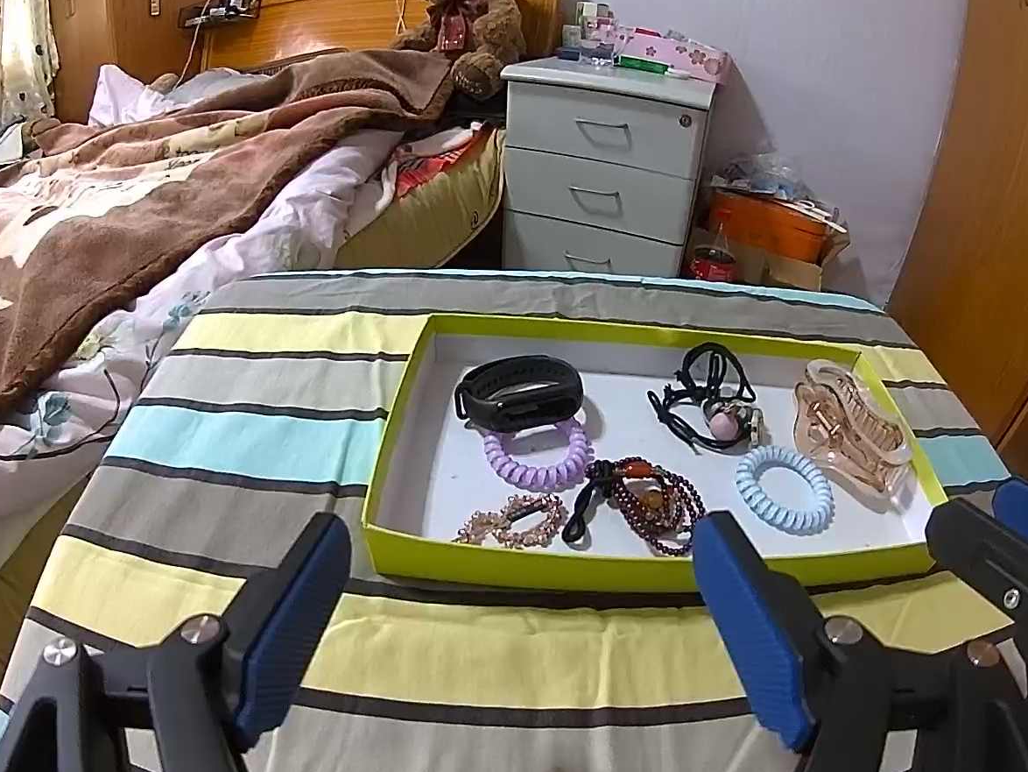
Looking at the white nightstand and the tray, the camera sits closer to the tray.
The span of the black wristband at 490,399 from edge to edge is 0.07 meters.
